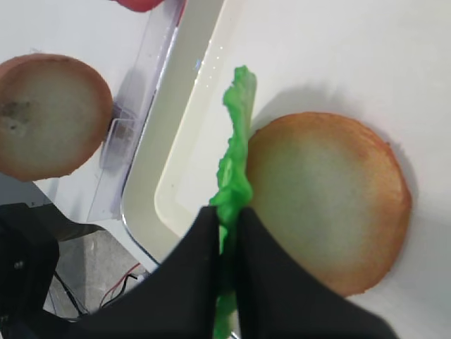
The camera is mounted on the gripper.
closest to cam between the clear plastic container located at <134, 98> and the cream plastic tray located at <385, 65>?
the cream plastic tray
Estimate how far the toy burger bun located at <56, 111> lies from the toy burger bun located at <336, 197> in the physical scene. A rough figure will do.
roughly 19 cm
